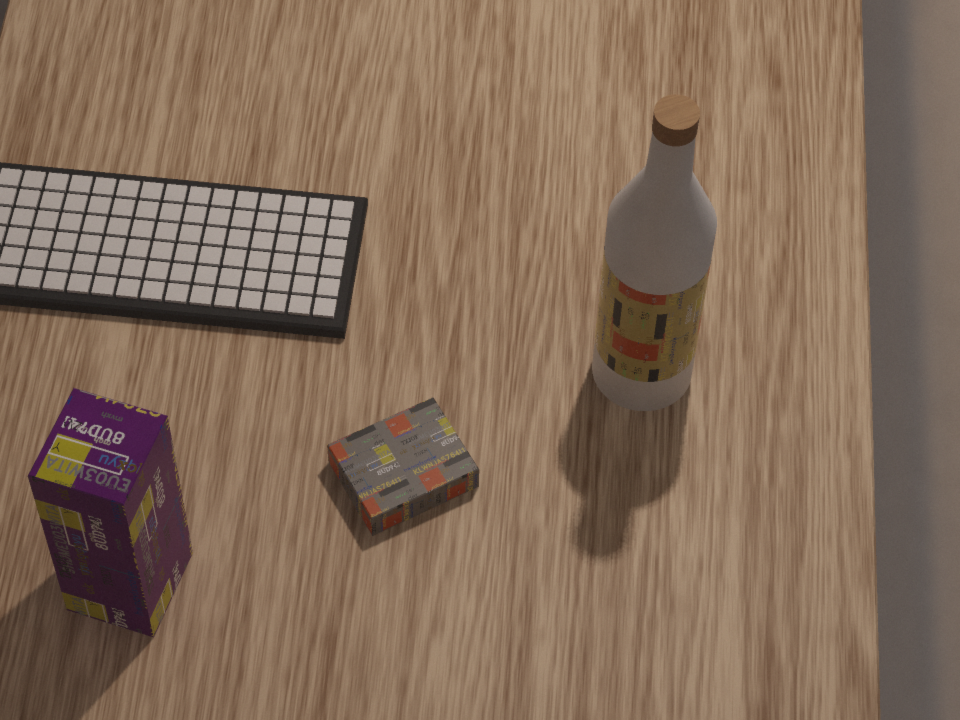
What gripper opening do I need for the box at (403, 466)?
approximately 0.3 feet
Am I right that the bottle is wider than 0.49 feet?
nope
